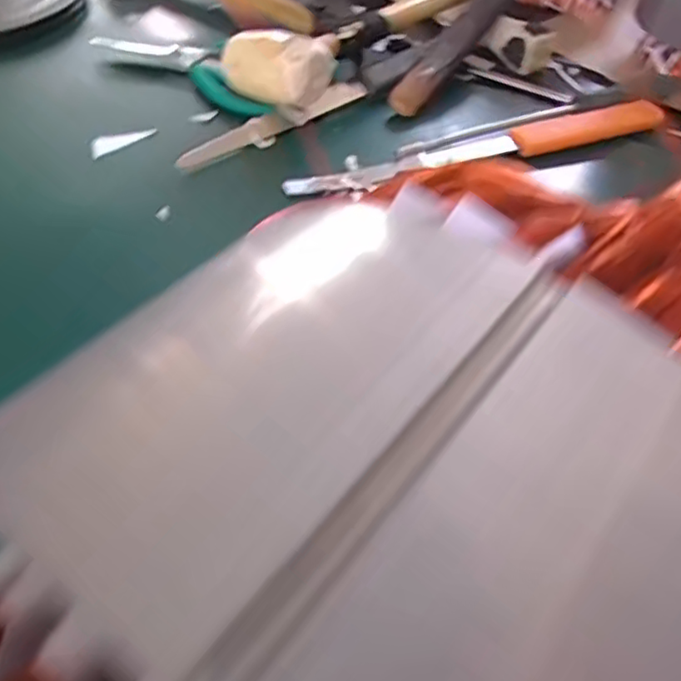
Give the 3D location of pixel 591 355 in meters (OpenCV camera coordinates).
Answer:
(0.035, 0.002, 0.088)

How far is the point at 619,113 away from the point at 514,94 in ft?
0.296

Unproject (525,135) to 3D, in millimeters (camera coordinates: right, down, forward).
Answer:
(128, -142, 440)

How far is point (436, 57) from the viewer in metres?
0.484

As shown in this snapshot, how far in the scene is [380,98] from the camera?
1.579 feet

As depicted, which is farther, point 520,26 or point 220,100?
point 520,26

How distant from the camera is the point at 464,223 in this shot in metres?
0.118

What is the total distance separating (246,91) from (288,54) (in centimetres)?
4.4

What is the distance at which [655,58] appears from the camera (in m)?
0.551

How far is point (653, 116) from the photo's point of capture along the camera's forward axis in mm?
468

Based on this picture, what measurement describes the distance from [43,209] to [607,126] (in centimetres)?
38.6

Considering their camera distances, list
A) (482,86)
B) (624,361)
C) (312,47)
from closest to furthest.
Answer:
(624,361), (312,47), (482,86)

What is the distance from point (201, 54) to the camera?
50.6 cm

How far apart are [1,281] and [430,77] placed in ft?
1.081

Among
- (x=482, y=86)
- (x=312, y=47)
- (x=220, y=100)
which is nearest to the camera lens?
(x=312, y=47)

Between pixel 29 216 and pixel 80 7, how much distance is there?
0.912ft

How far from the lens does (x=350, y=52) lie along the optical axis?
470mm

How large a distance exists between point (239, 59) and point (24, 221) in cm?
17.6

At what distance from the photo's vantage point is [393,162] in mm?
412

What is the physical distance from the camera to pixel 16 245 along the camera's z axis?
0.393 meters

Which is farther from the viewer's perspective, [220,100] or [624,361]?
[220,100]

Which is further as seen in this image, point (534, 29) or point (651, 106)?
point (534, 29)

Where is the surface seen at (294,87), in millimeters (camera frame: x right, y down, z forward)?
(-30, -164, 413)
